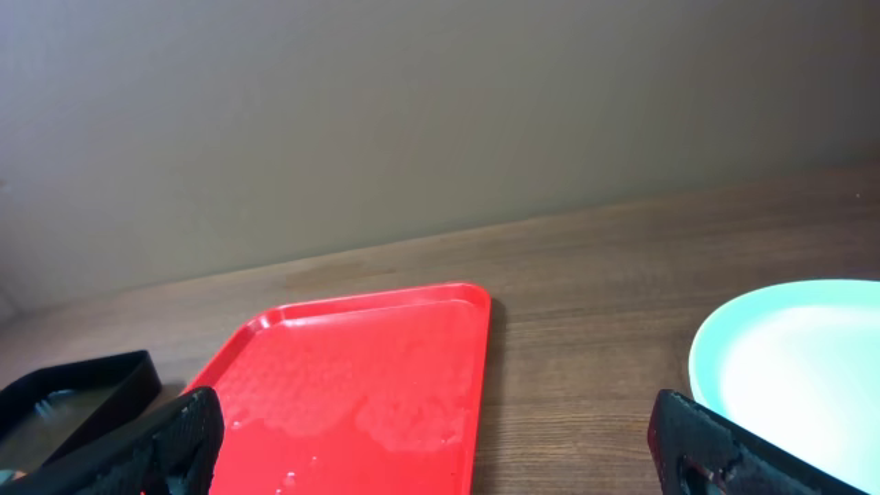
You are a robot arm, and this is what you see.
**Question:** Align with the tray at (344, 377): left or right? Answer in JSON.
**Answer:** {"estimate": "left"}

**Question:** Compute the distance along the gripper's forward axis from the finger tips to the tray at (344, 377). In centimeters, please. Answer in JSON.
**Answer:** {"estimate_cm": 25.1}

